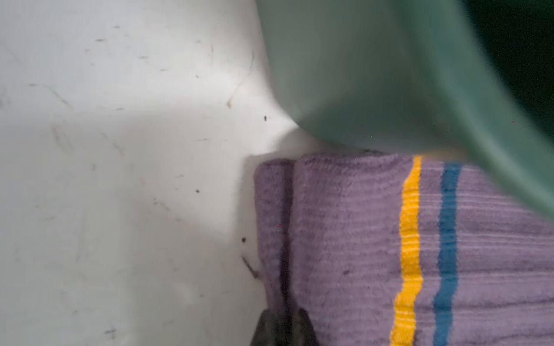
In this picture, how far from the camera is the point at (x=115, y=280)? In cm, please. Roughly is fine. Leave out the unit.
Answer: 9
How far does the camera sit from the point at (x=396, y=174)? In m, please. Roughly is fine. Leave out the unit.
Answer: 0.10
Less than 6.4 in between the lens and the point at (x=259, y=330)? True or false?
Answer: true
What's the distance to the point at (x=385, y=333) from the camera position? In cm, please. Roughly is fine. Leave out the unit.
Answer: 10
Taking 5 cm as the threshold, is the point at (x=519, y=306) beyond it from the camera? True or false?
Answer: true
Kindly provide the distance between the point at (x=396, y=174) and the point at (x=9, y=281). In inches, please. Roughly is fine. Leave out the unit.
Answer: 5
